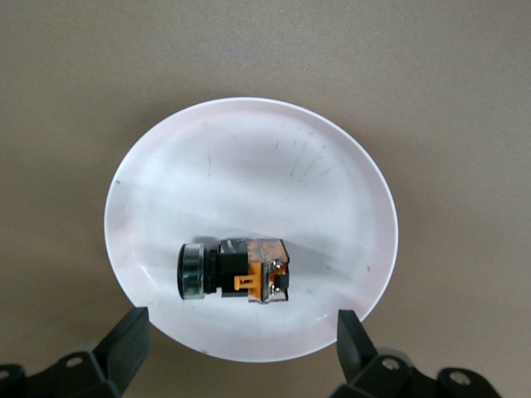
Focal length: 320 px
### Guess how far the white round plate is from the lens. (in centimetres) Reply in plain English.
It's roughly 20.6 cm from the lens.

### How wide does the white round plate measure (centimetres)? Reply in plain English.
It measures about 18.3 cm.

